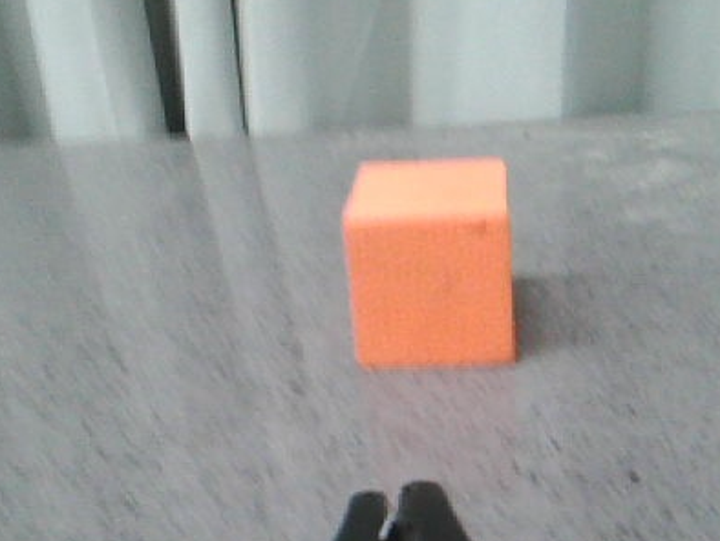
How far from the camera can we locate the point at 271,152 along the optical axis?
621 millimetres

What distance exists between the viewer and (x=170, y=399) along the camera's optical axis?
334 mm

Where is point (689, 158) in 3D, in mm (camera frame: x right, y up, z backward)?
(198, 67, -539)

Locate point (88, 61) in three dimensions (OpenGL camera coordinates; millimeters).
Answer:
(-196, 151, -669)

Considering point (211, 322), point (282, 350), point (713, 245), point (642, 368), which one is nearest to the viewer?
point (642, 368)

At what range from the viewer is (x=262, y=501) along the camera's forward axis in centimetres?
27.3

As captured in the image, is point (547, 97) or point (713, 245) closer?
point (713, 245)

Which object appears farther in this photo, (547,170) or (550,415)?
(547,170)

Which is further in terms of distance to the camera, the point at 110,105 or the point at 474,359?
the point at 110,105

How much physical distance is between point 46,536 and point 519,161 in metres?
0.38

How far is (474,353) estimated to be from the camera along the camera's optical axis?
1.096ft

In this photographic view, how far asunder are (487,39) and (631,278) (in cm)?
29.7

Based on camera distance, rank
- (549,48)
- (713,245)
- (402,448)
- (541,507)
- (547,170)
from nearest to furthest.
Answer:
(541,507) < (402,448) < (713,245) < (547,170) < (549,48)

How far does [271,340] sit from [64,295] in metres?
0.12

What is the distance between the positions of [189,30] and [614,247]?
1.200 feet

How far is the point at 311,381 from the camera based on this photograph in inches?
13.27

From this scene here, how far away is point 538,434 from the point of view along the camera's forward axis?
0.958ft

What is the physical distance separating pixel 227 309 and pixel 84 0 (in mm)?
349

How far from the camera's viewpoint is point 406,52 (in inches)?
26.19

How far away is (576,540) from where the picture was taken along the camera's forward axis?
244 mm

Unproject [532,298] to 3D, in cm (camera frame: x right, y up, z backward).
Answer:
(7.5, -1.2, -38.6)

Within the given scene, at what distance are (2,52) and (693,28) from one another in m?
0.51

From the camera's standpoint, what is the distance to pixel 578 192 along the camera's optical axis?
50.0 cm
